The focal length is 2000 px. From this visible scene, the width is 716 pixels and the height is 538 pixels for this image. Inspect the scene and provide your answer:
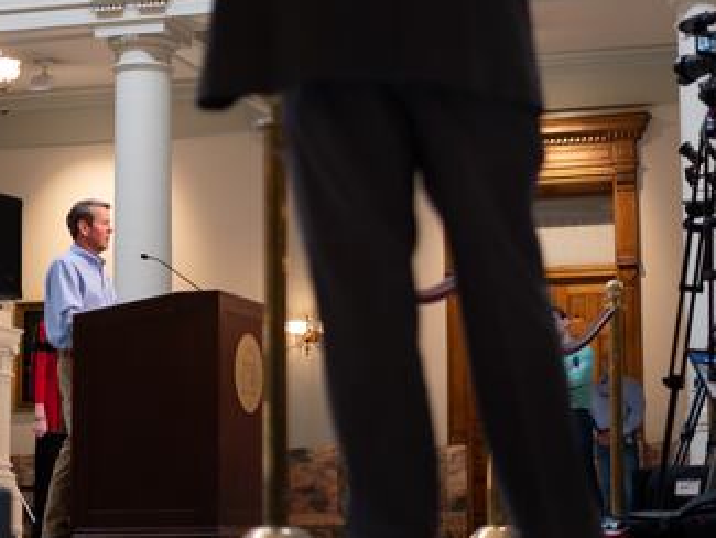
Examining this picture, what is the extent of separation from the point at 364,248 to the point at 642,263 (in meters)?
13.8

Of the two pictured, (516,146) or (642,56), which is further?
(642,56)

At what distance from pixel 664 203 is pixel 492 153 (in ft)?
45.0

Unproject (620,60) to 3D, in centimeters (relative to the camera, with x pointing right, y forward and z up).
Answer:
(219, 1661, 174)

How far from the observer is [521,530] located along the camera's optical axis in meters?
2.83

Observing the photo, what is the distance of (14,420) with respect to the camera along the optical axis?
714 inches

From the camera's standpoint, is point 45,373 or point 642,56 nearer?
point 45,373

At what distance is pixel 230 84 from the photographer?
9.32ft

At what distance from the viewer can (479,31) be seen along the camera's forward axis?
8.99 ft

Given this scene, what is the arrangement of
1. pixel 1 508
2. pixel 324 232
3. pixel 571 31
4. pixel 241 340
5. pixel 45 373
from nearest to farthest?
pixel 324 232 < pixel 1 508 < pixel 241 340 < pixel 45 373 < pixel 571 31

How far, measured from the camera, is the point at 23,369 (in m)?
18.5

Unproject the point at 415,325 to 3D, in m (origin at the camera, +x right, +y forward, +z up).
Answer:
(0.08, 2.82, -0.08)

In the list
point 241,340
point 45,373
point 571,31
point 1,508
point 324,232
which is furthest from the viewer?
point 571,31

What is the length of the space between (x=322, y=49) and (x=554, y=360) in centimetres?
54

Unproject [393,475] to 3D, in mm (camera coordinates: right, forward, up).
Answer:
(49, 2773, -285)

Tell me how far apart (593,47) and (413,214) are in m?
13.9

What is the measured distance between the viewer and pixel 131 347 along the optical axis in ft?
28.4

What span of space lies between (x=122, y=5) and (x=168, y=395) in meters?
6.37

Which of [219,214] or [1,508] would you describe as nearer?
[1,508]

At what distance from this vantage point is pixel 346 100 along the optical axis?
2.76 meters

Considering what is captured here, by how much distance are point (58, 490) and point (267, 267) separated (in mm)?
5694

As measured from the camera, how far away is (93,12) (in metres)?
14.5

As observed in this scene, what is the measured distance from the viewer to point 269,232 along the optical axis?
3954mm
